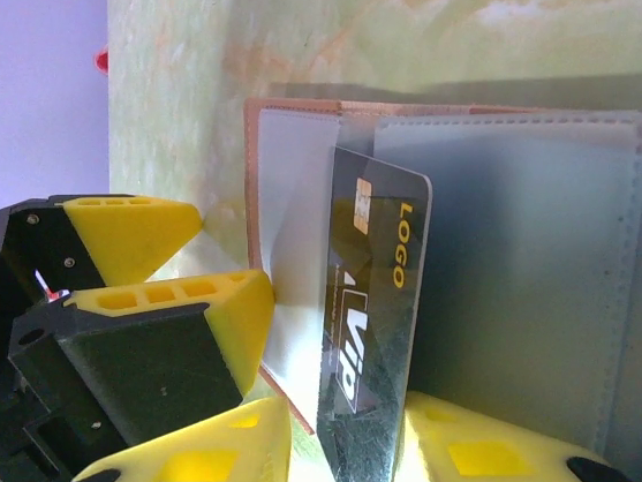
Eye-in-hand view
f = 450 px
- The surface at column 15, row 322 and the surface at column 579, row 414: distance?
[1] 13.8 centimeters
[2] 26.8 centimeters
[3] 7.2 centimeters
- 1
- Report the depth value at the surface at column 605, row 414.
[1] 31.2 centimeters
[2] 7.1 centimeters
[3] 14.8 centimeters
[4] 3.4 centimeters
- 2
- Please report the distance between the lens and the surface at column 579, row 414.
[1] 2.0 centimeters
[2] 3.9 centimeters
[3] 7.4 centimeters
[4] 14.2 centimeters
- 3
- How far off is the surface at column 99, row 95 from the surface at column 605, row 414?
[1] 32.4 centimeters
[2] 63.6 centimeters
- 2
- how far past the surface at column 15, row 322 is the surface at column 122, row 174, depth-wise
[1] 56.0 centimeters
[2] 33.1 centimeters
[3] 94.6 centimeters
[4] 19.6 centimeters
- 2
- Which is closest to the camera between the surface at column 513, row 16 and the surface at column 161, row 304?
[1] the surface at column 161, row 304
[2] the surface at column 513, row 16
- 2
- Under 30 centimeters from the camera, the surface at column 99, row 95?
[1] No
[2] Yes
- 1
